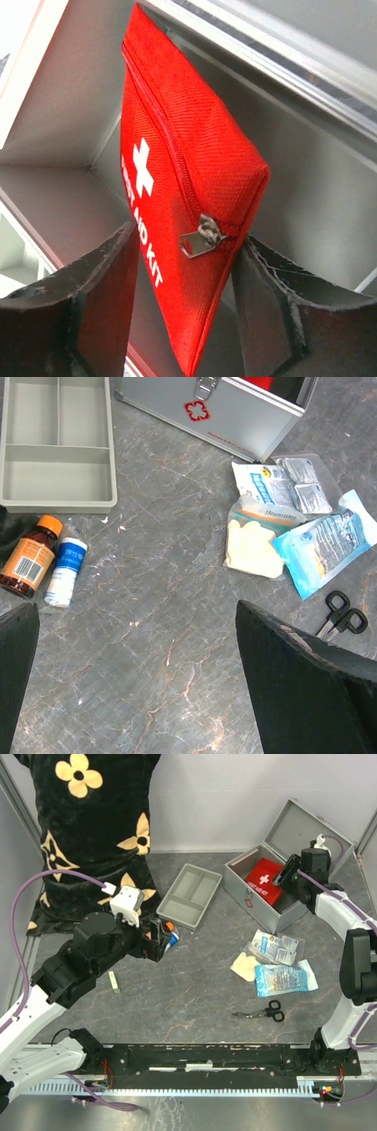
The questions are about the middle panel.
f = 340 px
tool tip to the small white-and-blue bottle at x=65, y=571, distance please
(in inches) 10.2 inches
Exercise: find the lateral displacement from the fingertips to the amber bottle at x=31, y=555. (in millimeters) 119 millimeters to the left
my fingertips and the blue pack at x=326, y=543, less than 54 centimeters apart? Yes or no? yes
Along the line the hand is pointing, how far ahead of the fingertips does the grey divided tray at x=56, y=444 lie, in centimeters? 35.7 centimeters
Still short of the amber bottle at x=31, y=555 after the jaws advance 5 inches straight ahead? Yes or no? yes
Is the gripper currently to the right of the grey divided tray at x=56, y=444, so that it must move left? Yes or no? yes
